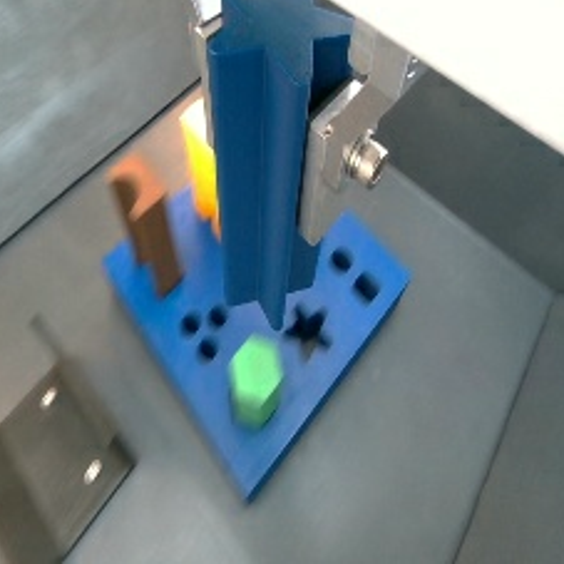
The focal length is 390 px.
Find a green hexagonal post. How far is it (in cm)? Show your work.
Pixel: (254, 371)
Edges: (229, 381), (282, 381)
Apparent span = 282 - 229 = 53 px
Physical span: about 4.0 cm
Depth = focal length * physical span / apparent span = 390 * 4.0 / 53 = 29.4 cm
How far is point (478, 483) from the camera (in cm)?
36.0
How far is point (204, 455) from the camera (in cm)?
36.9
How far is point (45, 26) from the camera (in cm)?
48.4
